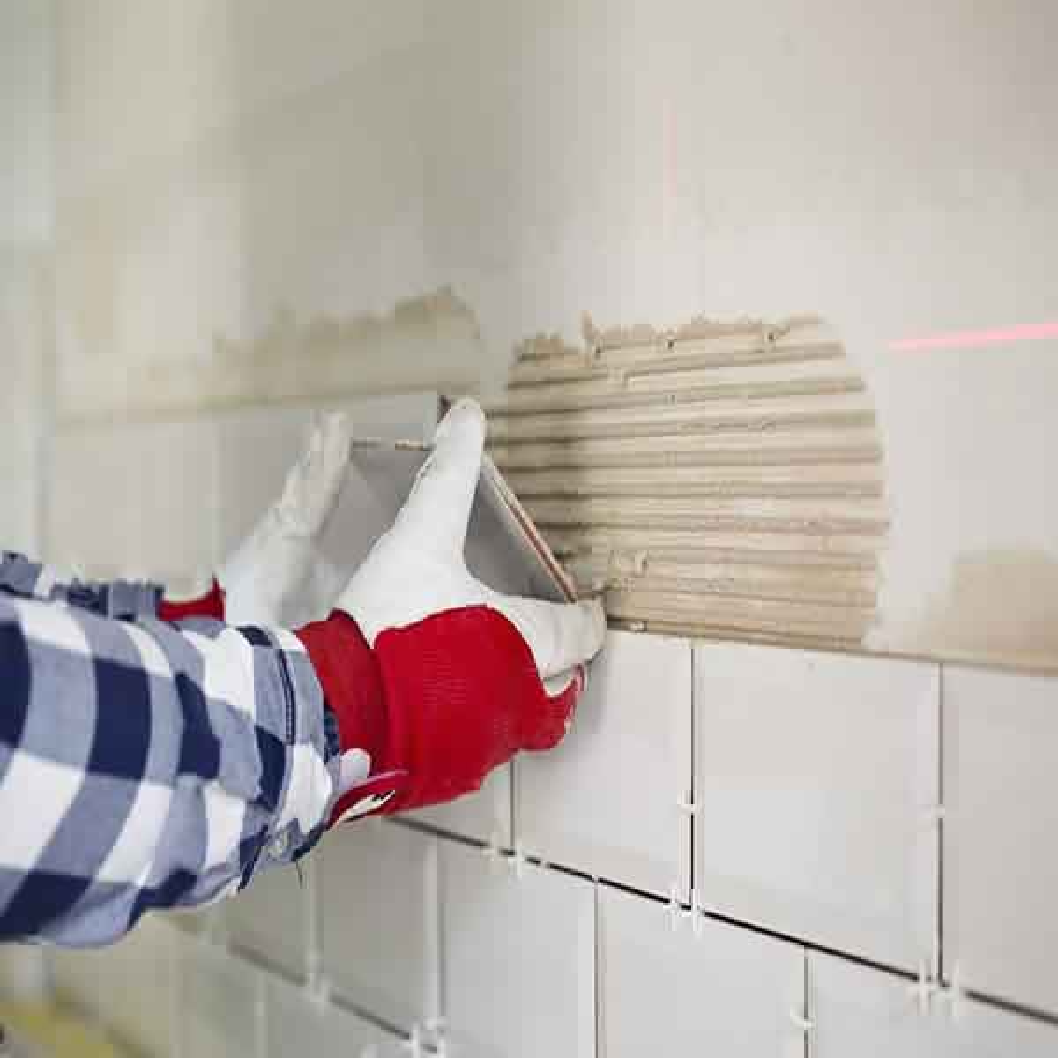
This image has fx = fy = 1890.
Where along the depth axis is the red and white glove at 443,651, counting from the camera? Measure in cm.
71.1 cm or so.

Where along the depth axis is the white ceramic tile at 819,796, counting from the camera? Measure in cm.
73.1 cm or so.

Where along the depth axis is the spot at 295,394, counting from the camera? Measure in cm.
99.7 cm or so.

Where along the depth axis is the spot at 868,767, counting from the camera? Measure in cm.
71.3 cm or so.

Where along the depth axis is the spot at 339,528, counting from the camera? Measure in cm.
87.6 cm or so.

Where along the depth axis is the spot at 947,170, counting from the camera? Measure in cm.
69.1 cm or so.

